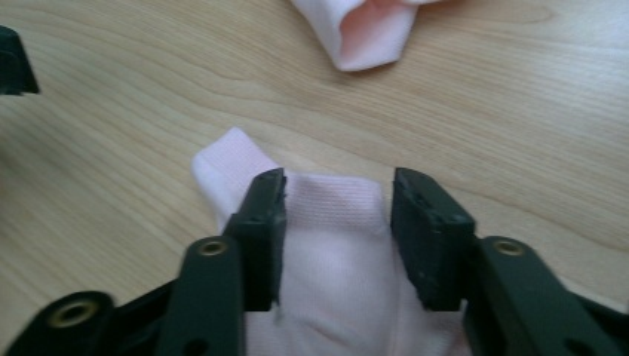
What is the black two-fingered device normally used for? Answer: It's a gripper, used for grasping and holding objects.
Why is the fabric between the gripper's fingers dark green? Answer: It isn't dark green; the fabric there is pale pink.
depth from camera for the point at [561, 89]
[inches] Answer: 4.9 inches
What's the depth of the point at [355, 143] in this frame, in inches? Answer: 5.1 inches
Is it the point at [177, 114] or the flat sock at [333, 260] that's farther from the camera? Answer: The point at [177, 114]
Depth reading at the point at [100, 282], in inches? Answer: 4.7 inches
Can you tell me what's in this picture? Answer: A black two-fingered gripper is positioned around a piece of pale pink fabric on a light wood-grain surface, with another piece of pale pink fabric near the top edge.
